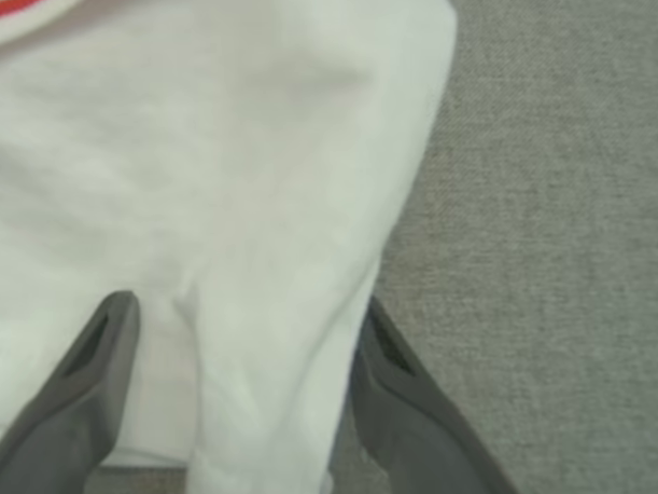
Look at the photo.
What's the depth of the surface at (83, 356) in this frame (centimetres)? Approx. 8.1 cm.
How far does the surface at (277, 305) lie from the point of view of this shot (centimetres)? Approx. 8.5 cm.
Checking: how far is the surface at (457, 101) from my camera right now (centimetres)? Approx. 13.9 cm.
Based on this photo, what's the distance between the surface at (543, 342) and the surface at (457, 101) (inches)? Approx. 2.3 in.
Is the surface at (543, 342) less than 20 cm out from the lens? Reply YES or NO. YES.
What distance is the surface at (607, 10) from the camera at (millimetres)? Approx. 172 mm.
